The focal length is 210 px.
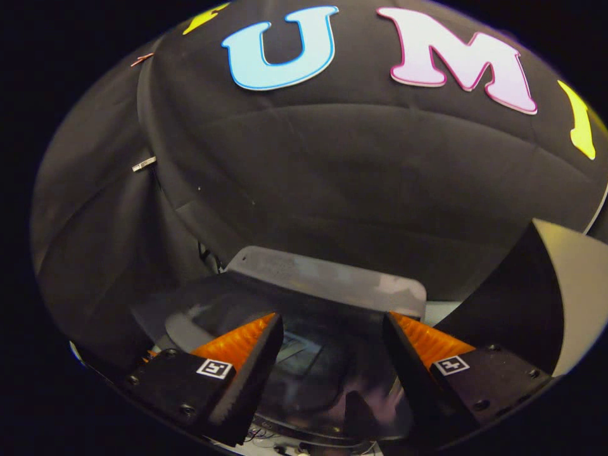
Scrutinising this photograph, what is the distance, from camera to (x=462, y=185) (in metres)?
0.370

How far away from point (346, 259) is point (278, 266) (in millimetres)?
424

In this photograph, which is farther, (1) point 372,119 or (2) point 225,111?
(2) point 225,111

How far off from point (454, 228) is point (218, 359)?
57.8 centimetres

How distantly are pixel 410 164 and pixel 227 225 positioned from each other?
2.338 ft

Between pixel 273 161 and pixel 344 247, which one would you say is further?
pixel 344 247

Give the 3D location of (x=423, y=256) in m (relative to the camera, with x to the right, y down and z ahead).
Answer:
(0.359, 0.096, 0.549)

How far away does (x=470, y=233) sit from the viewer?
429 millimetres

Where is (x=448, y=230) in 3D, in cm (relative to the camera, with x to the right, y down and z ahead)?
(38.1, 0.3, 45.8)

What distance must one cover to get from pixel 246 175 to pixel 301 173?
188 mm

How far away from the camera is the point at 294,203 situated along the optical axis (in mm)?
611

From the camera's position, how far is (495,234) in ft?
1.273

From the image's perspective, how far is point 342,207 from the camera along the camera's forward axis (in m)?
0.555

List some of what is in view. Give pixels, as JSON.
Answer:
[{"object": "grey panel", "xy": [328, 280]}, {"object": "pale board", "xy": [588, 285]}]

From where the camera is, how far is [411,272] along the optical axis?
612 millimetres

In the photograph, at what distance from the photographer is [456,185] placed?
37.7 cm

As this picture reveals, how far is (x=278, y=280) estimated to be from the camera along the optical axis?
0.301 m

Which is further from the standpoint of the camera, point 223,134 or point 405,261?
point 405,261
